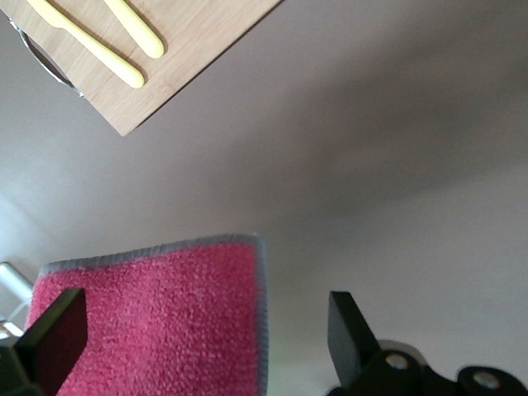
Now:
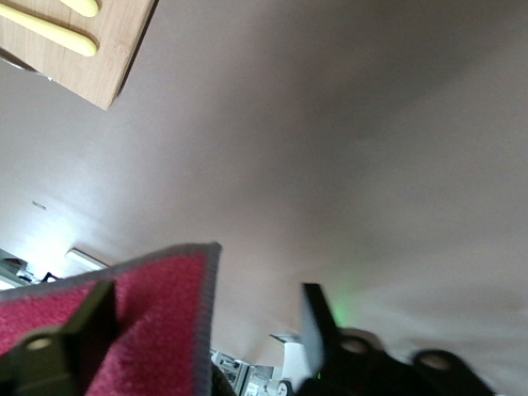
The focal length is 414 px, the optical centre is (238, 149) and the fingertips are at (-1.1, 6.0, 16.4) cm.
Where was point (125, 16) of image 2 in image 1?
[183, 66]
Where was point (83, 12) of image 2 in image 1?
[148, 52]
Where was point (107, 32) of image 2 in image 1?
[159, 73]
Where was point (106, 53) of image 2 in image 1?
[149, 89]
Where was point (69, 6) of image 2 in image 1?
[137, 44]
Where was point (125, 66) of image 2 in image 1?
[160, 105]
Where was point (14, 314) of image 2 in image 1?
[69, 282]
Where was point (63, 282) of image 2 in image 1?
[114, 258]
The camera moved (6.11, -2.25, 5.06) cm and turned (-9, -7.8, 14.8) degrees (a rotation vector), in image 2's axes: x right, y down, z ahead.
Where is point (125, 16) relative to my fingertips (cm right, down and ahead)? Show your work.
In image 1: (183, 66)
Lens distortion: small
Without the rotation = (183, 66) rotated by (9, 7.8, -14.8) degrees = (210, 8)
Parallax in x = 210 − 125 = 85 px
Pixels from centre = 210 − 238 = -28 px
Depth = (focal length × move right − pixels from centre × move ahead) / parallax = (414 × 6.11 − (-28) × 5.06) / 85 = (2529.54 − (-141.68)) / 85 = 2671.22 / 85 = 31.4 cm
Right of the camera = (x − centre x) × depth / focal length = (125 − 238) × 31.4 / 414 = -8.6 cm
Down from the camera = (y − centre y) × depth / focal length = (16 − 149) × 31.4 / 414 = -10.1 cm
From the fingertips = (right, down, depth) − fingertips = (-8.6, -10.1, 31.4) − (-1.1, 6.0, 16.4) = (-7.5, -16.1, 15.0) cm
Between the fingers? no
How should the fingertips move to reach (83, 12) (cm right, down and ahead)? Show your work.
In image 1: (148, 52)
Lens distortion: small
Without the rotation = (148, 52) rotated by (9, 7.8, -14.8) degrees = (172, 4)
Parallax in x = 172 − 83 = 89 px
Pixels from centre = 172 − 238 = -66 px
Depth = (focal length × move right − pixels from centre × move ahead) / parallax = (414 × 6.11 − (-66) × 5.06) / 89 = (2529.54 − (-333.96)) / 89 = 2863.5 / 89 = 32.2 cm
Right of the camera = (x − centre x) × depth / focal length = (83 − 238) × 32.2 / 414 = -12.1 cm
Down from the camera = (y − centre y) × depth / focal length = (12 − 149) × 32.2 / 414 = -10.7 cm
From the fingertips = (right, down, depth) − fingertips = (-12.1, -10.7, 32.2) − (-1.1, 6.0, 16.4) = (-11.0, -16.7, 15.8) cm
Between the fingers? no
